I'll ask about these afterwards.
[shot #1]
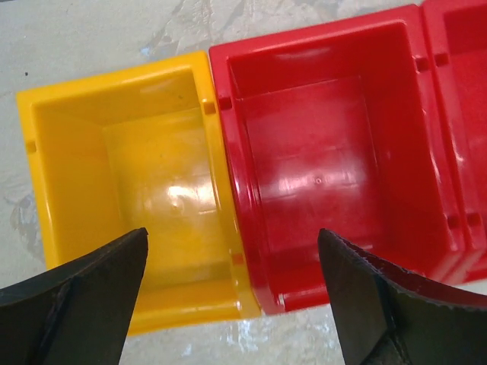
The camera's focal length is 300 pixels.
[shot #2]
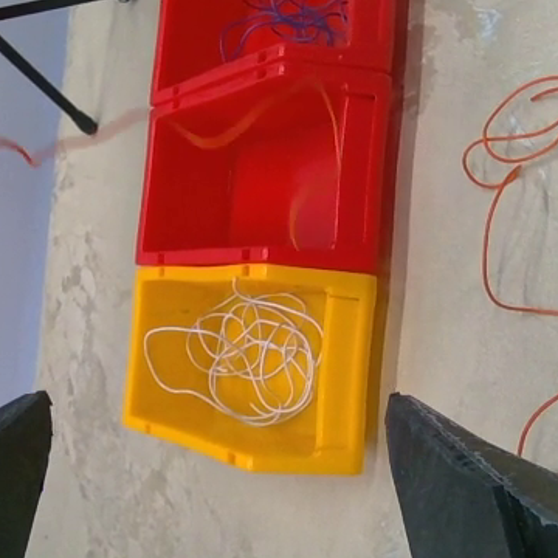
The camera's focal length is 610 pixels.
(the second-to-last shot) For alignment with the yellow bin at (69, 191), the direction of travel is left.
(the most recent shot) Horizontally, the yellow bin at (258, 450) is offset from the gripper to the right.
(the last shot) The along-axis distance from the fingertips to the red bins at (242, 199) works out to 12.3 inches.
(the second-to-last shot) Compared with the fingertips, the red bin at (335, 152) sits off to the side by 3.1 inches to the right.
